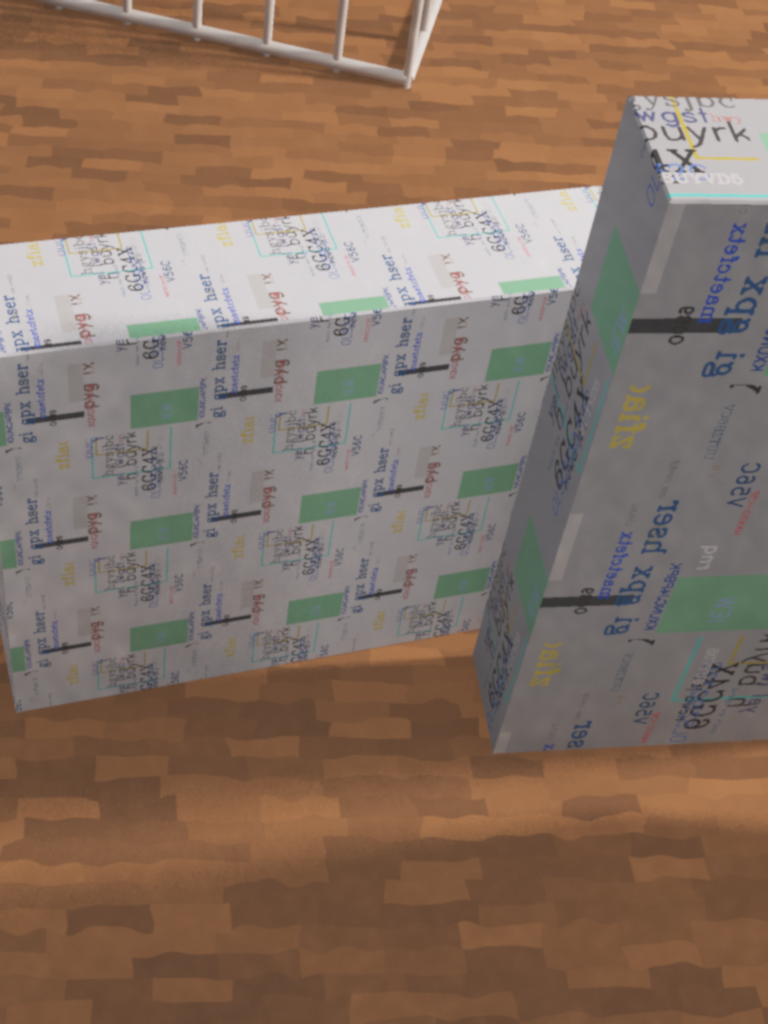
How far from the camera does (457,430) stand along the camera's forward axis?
1.976 feet

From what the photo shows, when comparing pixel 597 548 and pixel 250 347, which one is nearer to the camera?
pixel 250 347

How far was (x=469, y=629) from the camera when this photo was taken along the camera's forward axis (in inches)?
27.99

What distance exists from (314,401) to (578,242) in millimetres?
113

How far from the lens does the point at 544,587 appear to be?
1.926 ft

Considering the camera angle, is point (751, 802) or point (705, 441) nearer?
point (705, 441)

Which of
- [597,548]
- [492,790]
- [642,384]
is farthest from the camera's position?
[492,790]

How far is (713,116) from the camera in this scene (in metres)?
0.482

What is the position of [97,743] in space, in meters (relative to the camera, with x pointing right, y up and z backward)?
(-0.118, -0.095, -0.651)

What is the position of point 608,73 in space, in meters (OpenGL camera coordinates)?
(0.145, 0.284, -1.024)

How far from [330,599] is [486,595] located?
0.246 feet

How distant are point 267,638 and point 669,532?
0.187 metres

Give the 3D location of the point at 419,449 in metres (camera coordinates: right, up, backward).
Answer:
(0.014, 0.024, -0.604)

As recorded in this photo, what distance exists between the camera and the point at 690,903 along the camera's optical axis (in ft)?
2.086

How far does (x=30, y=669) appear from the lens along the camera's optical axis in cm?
63.6

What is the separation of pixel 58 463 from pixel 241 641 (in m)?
0.145

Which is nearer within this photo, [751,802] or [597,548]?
[597,548]

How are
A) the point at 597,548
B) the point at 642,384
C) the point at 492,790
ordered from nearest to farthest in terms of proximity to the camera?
the point at 642,384 → the point at 597,548 → the point at 492,790

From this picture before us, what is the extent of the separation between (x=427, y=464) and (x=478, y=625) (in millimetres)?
123

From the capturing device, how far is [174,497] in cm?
58.2

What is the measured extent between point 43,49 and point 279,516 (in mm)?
486

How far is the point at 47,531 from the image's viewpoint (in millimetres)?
576

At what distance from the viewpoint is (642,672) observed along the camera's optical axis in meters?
0.638
